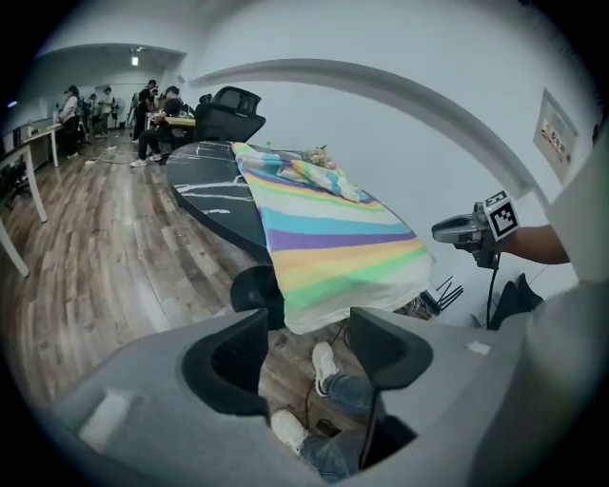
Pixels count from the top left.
camera-nearest of point (411, 243) and point (223, 287)	point (411, 243)
point (407, 152) depth (from camera)	29.2 in
distance point (395, 143) to point (407, 152)	4.1 in
